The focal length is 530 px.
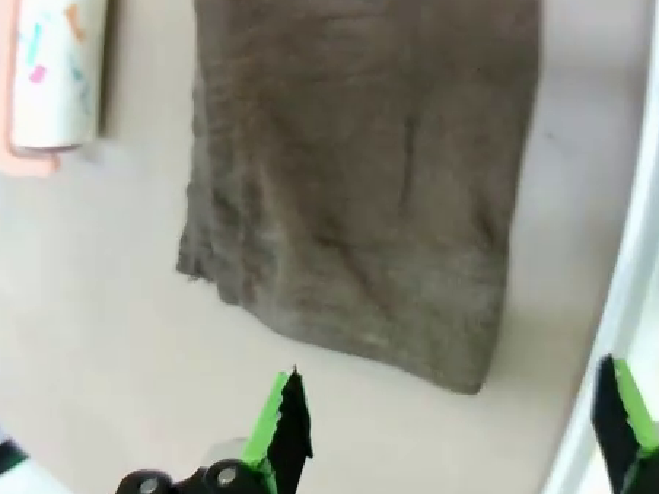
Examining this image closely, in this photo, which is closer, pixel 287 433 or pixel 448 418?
pixel 287 433

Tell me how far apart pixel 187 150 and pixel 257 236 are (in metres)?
0.07

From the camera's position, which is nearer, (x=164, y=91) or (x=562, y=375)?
(x=562, y=375)

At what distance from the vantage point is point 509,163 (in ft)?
0.61

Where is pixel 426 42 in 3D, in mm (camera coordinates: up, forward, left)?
(77, 189, -37)

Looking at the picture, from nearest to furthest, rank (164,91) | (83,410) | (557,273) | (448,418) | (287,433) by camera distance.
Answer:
1. (287,433)
2. (557,273)
3. (448,418)
4. (164,91)
5. (83,410)

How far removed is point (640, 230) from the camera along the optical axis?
0.499 ft

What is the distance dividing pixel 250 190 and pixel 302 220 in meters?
0.03

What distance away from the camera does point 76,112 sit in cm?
26.6

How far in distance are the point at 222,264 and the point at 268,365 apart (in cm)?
5.8

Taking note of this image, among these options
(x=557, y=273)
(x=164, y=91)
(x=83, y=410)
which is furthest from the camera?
(x=83, y=410)

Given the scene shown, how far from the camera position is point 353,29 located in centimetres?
20.2

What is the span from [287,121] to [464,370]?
12.8 centimetres

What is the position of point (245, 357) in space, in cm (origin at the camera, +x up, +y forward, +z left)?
(-5.9, 27.7, 4.5)

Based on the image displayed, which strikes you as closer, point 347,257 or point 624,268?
point 624,268

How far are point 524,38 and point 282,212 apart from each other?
12.3 centimetres

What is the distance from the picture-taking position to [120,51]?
0.28 meters

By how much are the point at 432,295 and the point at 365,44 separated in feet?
0.34

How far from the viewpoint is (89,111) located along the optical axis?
27.7 cm

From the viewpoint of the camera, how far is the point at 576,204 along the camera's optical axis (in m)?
0.18

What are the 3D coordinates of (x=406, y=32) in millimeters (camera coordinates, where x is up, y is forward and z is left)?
(82, 192, -29)

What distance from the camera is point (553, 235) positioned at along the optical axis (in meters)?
0.19

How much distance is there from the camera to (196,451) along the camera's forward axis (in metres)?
0.32
